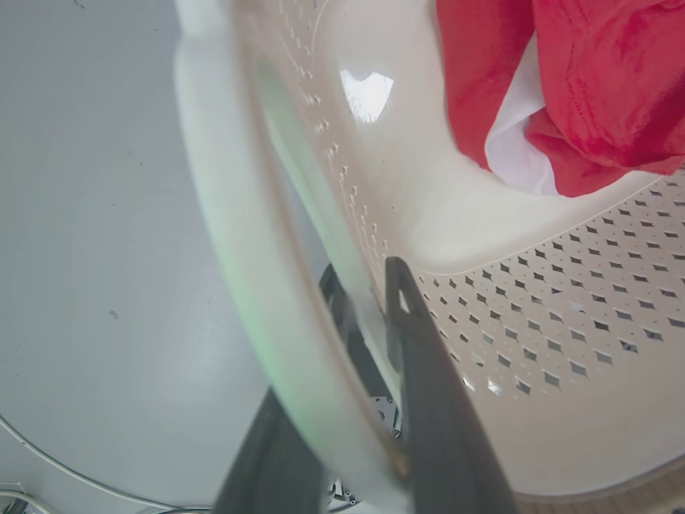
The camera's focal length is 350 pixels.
the spot at pixel (x=441, y=117) depth from viewpoint:
24 cm
the spot at pixel (x=521, y=198) observed depth:
26 cm
viewer distance to the spot at pixel (x=442, y=227):
27 cm
the spot at pixel (x=551, y=258) depth from viewpoint:
25 cm
